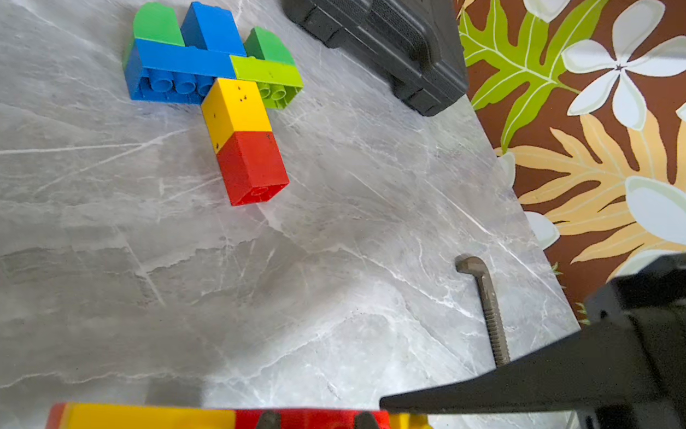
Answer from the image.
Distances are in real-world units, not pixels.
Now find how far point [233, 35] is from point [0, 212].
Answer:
It comes to 18 cm.
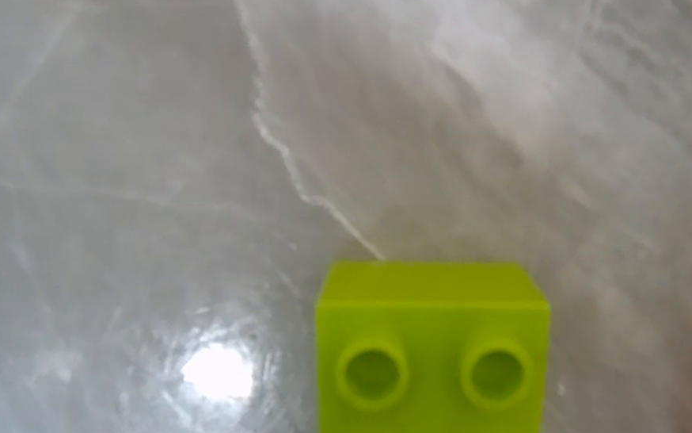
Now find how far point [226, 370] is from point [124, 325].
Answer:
It comes to 2 cm.
